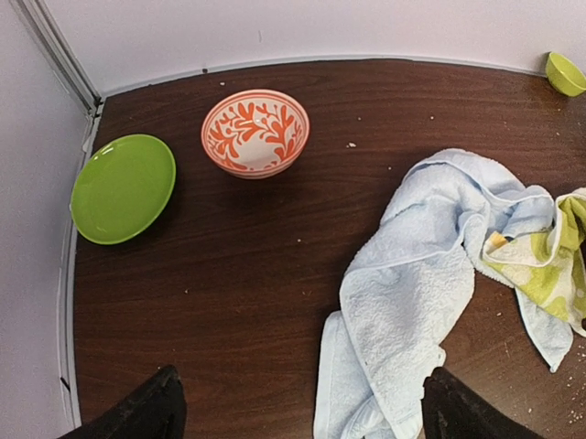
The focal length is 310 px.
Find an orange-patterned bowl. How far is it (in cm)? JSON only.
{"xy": [255, 133], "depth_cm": 35.5}
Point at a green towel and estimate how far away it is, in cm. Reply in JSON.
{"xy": [542, 262], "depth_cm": 26.5}
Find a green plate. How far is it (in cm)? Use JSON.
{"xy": [123, 187], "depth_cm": 33.8}
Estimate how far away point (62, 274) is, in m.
0.34
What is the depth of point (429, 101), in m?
0.41
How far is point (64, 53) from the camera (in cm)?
31.9
